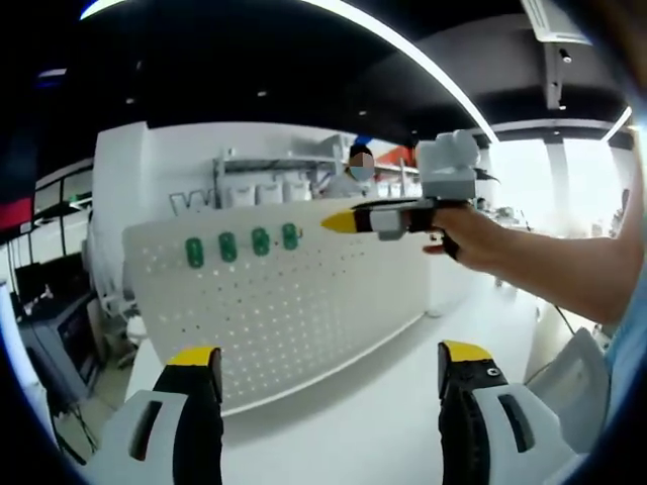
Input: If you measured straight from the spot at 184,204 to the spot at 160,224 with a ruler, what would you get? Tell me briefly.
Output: Around 2513 mm.
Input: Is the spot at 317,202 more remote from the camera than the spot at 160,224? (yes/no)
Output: yes
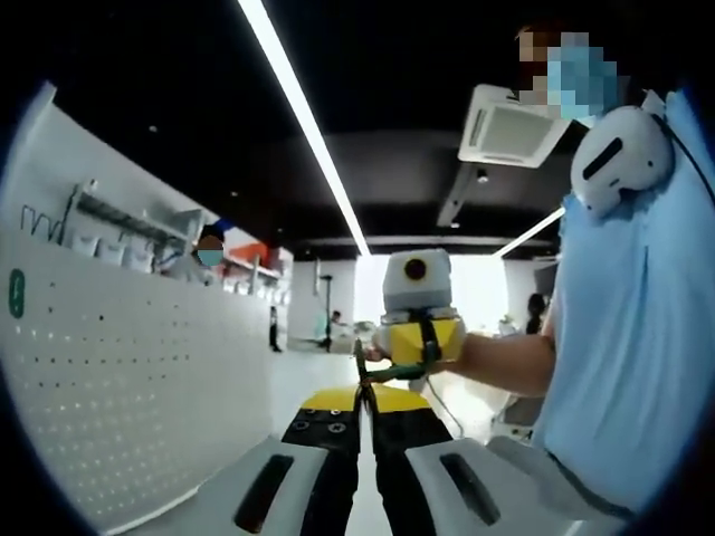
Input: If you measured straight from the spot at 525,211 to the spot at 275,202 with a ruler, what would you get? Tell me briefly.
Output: Around 4316 mm.
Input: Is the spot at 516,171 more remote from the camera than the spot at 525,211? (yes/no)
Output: no
